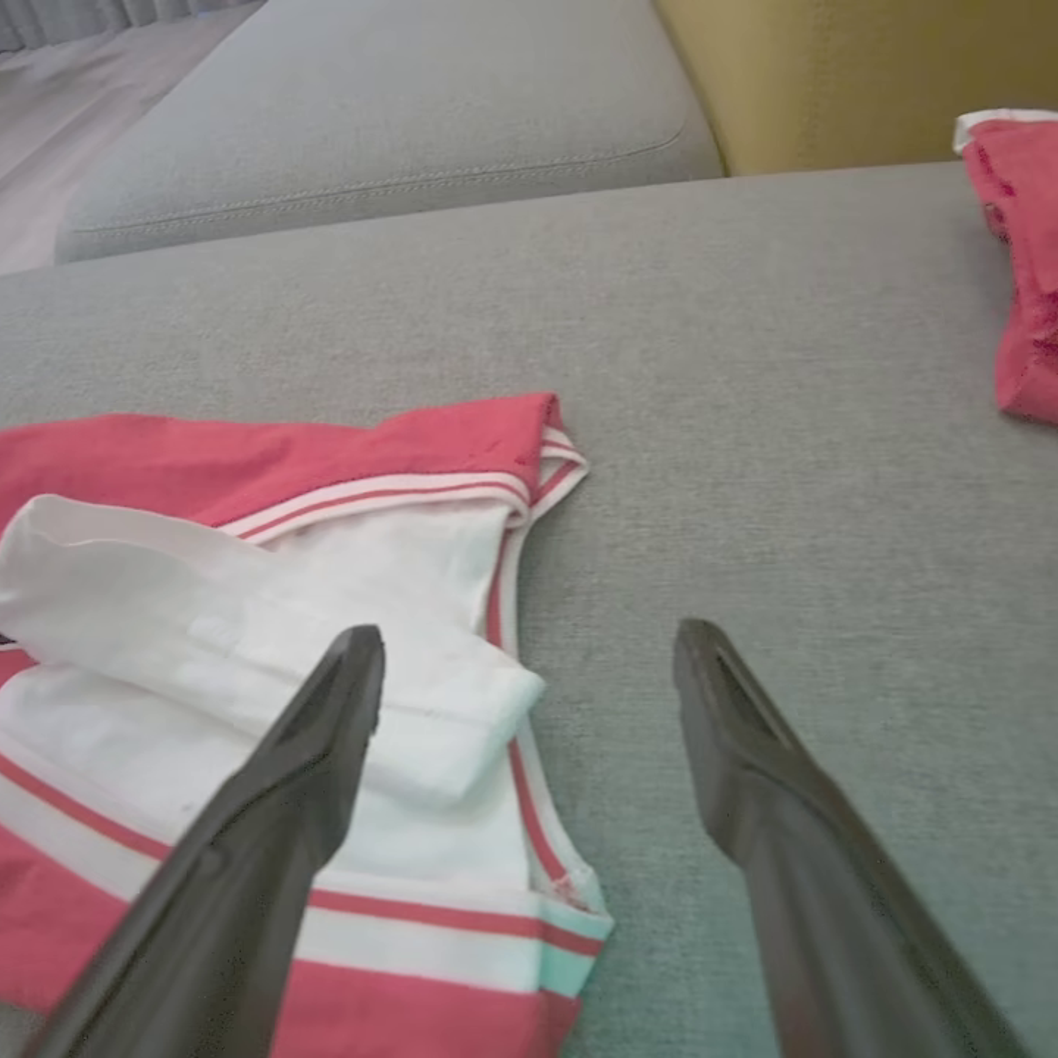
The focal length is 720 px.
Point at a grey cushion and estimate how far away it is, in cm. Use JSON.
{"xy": [375, 108], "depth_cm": 57.4}
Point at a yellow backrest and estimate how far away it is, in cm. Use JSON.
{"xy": [839, 78], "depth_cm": 44.2}
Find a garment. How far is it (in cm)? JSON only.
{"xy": [16, 681], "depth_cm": 18.2}
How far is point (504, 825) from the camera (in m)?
0.151
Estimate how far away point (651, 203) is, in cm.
35.7
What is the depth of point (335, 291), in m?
0.321
